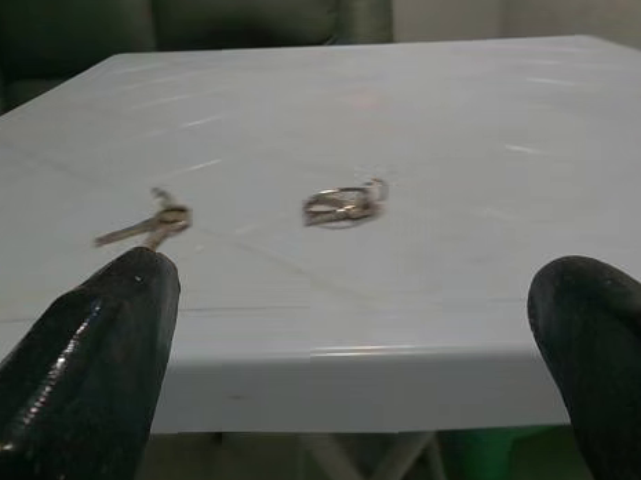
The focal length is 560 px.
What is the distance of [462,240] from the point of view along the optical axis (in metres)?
0.28

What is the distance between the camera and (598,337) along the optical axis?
81mm

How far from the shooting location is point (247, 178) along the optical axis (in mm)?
373

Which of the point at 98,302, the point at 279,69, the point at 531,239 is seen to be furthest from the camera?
the point at 279,69

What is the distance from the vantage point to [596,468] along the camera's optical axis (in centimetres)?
8.1

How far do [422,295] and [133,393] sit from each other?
0.18 meters

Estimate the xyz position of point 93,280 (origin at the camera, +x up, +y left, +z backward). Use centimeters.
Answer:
(-0.6, 3.2, -7.9)

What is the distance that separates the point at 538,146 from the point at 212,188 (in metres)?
0.23

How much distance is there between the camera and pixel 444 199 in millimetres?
328

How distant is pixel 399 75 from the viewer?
67.0cm

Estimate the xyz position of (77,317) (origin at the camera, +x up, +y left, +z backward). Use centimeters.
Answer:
(-1.0, 3.0, -6.9)

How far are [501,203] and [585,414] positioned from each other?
0.814 feet

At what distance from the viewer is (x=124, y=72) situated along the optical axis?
76.7cm

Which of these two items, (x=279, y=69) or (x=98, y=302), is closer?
(x=98, y=302)

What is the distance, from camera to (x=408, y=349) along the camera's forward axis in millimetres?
210

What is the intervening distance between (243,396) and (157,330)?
0.455ft

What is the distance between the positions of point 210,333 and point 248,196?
0.450 feet

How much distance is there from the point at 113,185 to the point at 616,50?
2.252 ft

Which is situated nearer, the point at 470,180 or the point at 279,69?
the point at 470,180

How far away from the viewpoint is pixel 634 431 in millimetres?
73

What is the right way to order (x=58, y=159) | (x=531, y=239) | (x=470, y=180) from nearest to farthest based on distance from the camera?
(x=531, y=239)
(x=470, y=180)
(x=58, y=159)

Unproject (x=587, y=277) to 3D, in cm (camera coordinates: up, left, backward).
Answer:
(-0.6, -4.1, -8.8)
